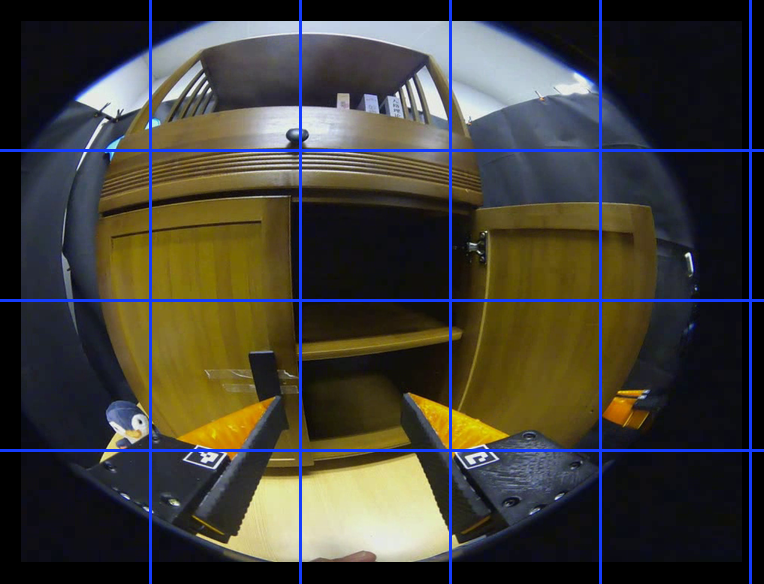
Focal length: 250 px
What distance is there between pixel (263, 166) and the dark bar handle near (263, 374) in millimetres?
about 277 millimeters
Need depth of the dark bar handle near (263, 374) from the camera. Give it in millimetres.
about 246 millimeters
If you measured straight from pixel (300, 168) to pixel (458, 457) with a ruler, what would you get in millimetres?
about 304 millimeters
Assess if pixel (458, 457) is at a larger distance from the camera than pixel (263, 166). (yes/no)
no
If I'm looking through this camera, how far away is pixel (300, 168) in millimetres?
about 227 millimeters
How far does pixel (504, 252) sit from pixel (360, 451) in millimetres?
about 466 millimeters
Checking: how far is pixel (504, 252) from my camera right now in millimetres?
about 284 millimeters
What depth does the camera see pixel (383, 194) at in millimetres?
about 274 millimeters
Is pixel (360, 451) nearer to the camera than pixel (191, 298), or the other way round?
pixel (191, 298)
